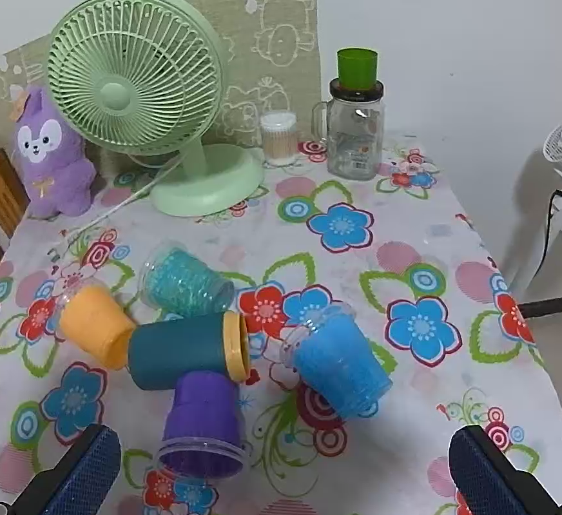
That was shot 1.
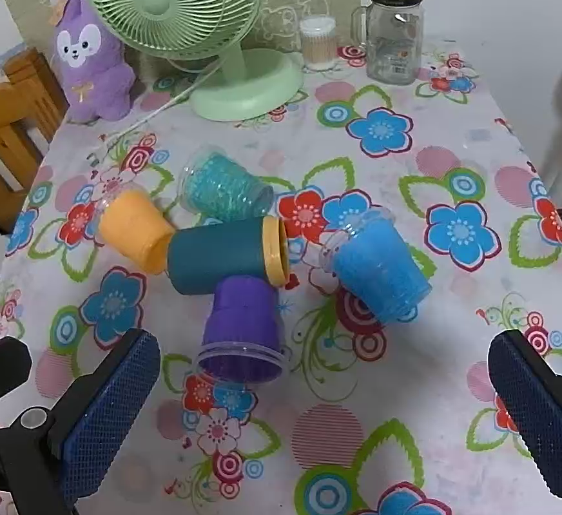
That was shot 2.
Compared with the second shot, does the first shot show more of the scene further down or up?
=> up
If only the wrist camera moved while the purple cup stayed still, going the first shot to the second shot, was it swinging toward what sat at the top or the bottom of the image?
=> the bottom
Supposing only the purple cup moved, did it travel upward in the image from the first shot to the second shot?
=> yes
